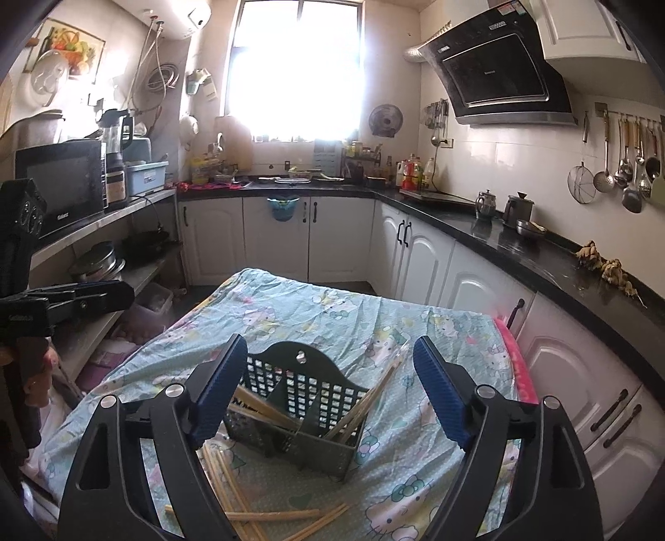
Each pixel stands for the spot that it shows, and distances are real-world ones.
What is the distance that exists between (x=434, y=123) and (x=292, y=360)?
6.765 ft

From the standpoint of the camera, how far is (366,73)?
164.8 cm

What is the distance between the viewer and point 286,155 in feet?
6.09

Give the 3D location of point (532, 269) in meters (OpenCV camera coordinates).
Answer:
(0.495, -0.010, 0.482)

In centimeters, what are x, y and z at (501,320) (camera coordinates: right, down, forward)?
(49.3, 13.4, 60.9)

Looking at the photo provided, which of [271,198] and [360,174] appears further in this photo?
[360,174]

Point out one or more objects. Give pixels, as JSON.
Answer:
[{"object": "holder", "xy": [299, 408]}, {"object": "microwave", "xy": [62, 183]}]

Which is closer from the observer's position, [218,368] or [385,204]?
[218,368]

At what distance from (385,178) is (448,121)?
67.9 cm

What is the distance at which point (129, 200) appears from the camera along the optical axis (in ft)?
2.78

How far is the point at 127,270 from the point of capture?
1025 mm

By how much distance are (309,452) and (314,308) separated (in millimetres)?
402

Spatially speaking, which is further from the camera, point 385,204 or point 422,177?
point 422,177

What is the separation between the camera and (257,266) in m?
1.61

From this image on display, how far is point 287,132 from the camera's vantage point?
1.81 meters

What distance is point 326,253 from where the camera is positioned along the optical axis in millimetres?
1663

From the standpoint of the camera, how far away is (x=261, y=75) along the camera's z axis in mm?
1580

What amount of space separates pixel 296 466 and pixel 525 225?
3.390ft
